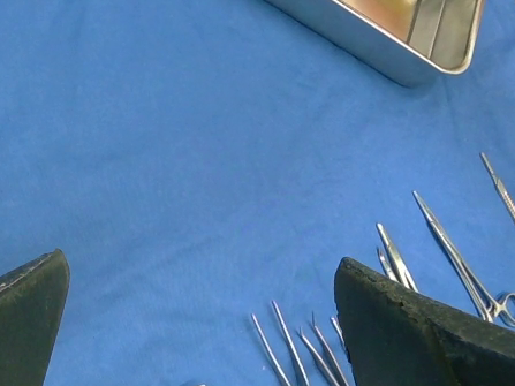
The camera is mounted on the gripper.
Prompt: Tell the distance of the fingers tips to the blue cloth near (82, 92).
Response: Approx. 0.203m

